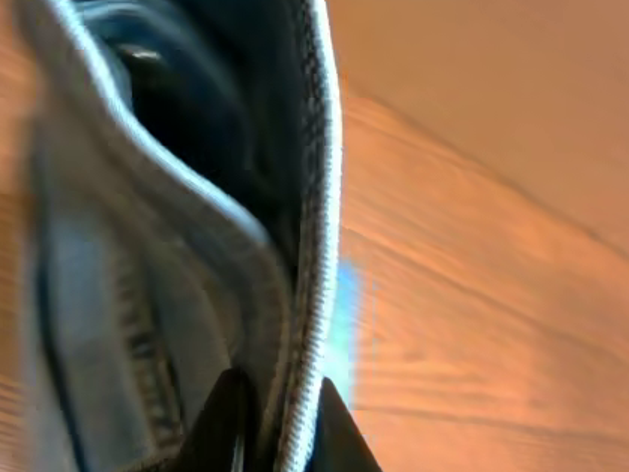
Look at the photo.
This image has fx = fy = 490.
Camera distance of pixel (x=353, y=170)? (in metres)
about 0.504 m
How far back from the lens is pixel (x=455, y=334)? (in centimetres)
about 52.7 cm
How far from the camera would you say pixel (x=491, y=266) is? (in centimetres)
about 58.3 cm
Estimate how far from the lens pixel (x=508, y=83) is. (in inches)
about 18.7 in
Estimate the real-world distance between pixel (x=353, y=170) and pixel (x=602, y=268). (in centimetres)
about 42.5 cm
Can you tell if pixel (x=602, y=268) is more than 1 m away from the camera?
no
